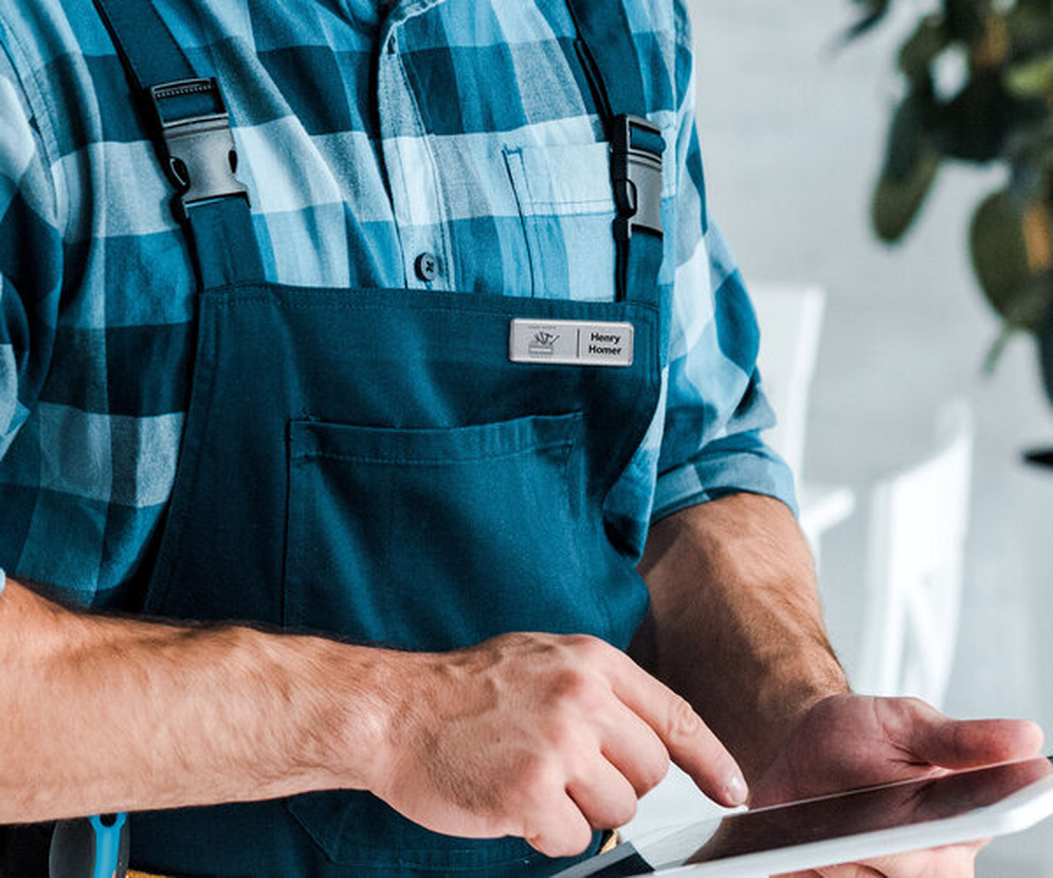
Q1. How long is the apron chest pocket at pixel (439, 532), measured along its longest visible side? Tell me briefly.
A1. My estimate is 0.18 m.

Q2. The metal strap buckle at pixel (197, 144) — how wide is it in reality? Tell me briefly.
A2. About 0.04 m across.

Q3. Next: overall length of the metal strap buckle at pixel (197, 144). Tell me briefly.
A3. It's 0.07 m long.

